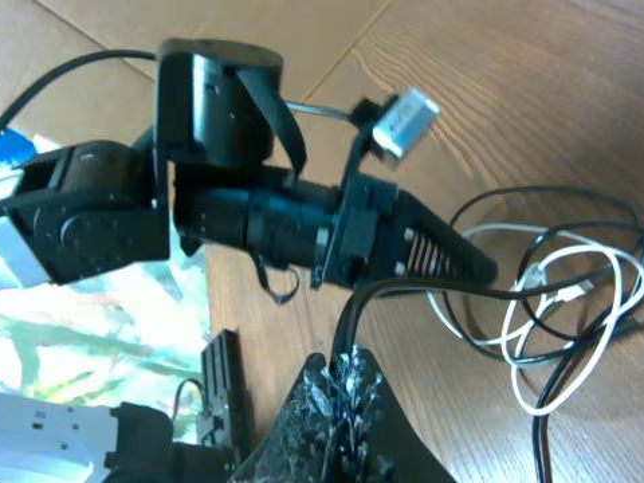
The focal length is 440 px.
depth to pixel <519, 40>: 48.3 cm
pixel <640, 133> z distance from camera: 33.8 cm
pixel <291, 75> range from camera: 81.0 cm
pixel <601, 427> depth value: 27.4 cm
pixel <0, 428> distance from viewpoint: 33.5 cm
